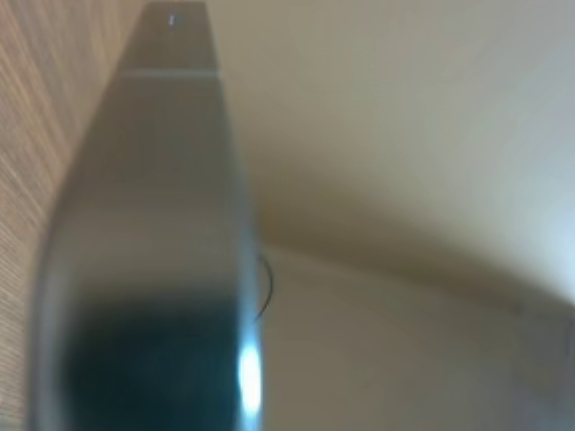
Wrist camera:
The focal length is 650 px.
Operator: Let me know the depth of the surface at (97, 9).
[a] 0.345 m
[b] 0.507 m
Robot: [a] 0.345 m
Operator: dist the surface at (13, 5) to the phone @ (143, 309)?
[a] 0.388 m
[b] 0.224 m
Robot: [b] 0.224 m
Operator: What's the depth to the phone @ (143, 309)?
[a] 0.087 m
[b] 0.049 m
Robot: [b] 0.049 m
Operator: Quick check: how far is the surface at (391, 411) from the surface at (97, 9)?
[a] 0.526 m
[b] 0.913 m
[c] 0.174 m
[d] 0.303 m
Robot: [b] 0.913 m
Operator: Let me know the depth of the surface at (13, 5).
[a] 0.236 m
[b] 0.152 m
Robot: [a] 0.236 m
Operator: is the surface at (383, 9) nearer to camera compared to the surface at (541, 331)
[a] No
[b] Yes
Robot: [b] Yes
